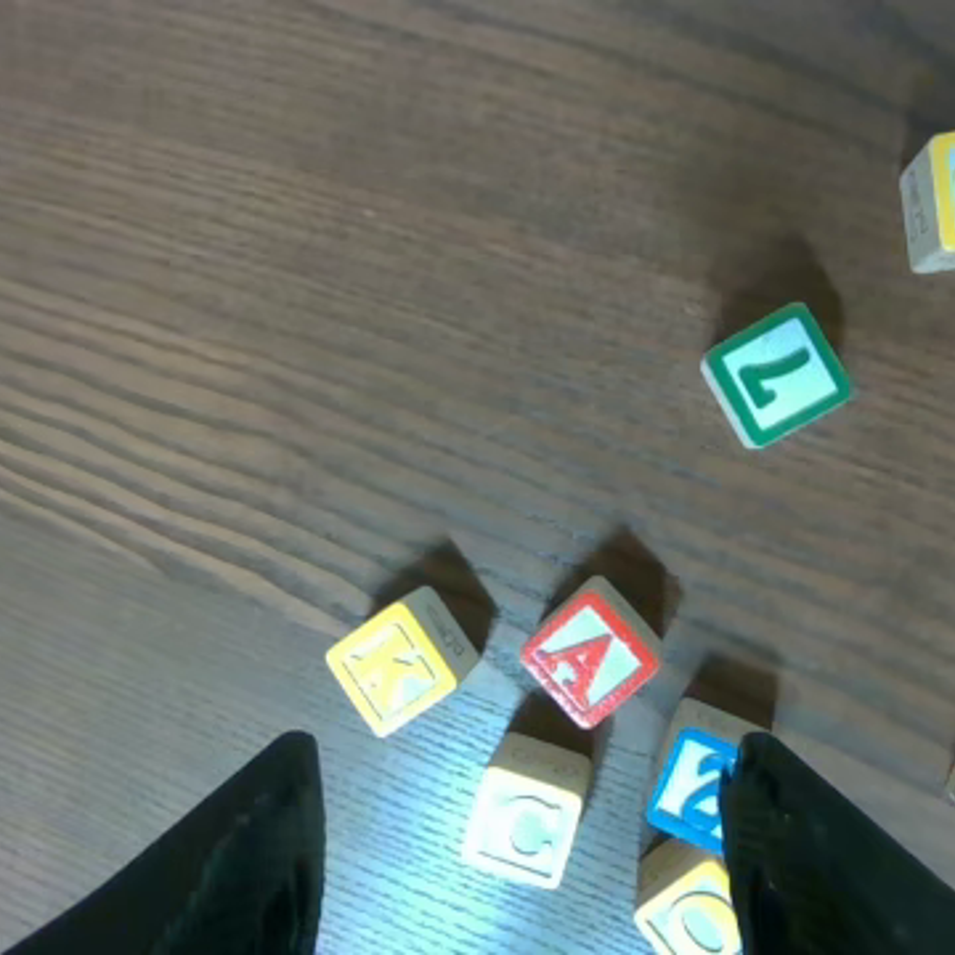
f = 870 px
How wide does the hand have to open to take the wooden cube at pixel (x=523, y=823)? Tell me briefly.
Roughly 2.9cm.
